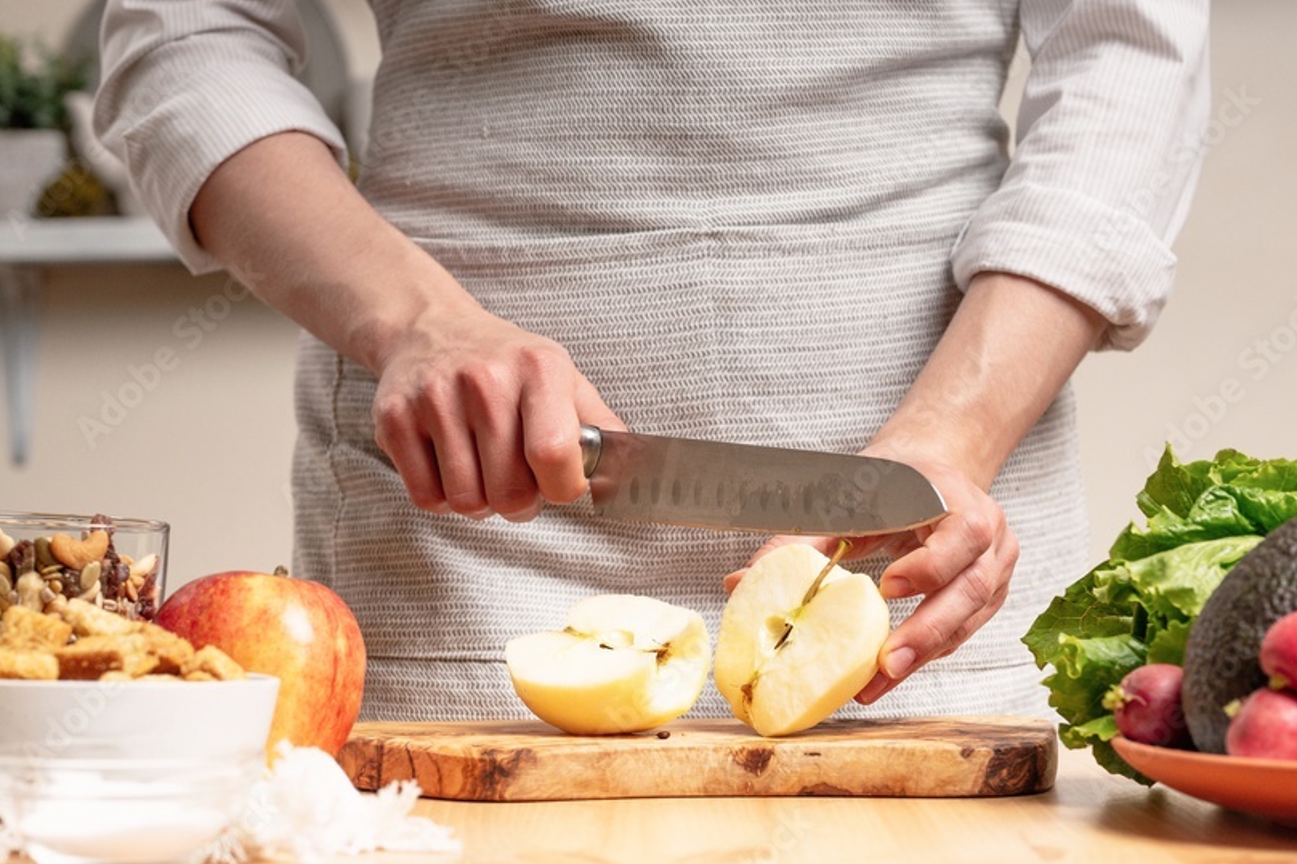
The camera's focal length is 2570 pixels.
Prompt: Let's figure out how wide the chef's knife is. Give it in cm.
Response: 3.7 centimeters

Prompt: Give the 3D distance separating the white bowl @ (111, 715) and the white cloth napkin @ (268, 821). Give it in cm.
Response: 7.0 centimeters

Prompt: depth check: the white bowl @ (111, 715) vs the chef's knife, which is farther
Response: the chef's knife

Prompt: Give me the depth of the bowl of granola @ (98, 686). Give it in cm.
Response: 86.1 centimeters

